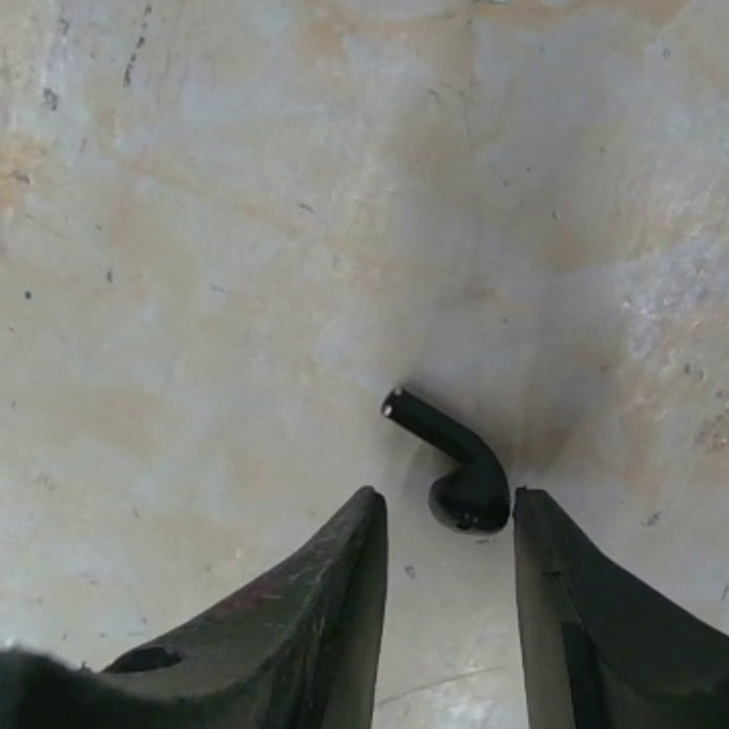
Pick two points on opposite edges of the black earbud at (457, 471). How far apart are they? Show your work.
Real span: about 3.0 cm
Edge pixels: (423, 399), (488, 534)
Span in pixels = sqrt((488 - 423)^2 + (534 - 399)^2) = 150 px
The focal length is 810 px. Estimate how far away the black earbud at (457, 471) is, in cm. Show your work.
Distance = focal length * real span / span in pixels = 810 * 3.0 / 150 = 16.2 cm
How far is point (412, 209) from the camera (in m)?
0.136
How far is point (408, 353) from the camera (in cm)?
14.7
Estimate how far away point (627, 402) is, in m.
0.149
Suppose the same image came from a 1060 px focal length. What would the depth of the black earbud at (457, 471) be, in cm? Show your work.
Distance = focal length * real span / span in pixels = 1060 * 3.0 / 150 = 21.2 cm
